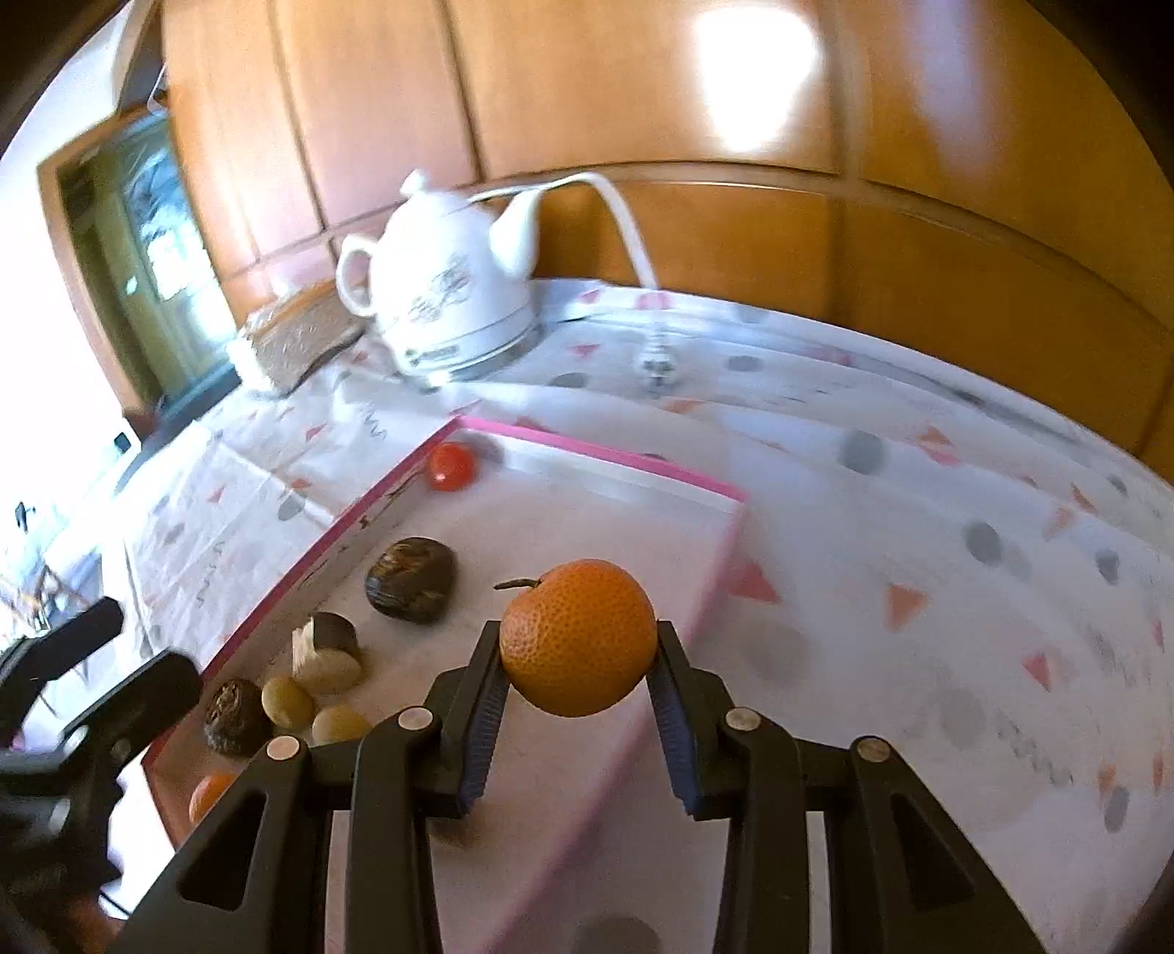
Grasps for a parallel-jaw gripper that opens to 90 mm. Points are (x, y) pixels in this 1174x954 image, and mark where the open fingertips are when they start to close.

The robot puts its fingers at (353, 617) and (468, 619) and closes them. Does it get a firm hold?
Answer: No

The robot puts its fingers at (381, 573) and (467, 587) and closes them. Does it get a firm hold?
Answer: Yes

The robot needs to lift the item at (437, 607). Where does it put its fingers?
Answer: [[348, 589], [500, 582]]

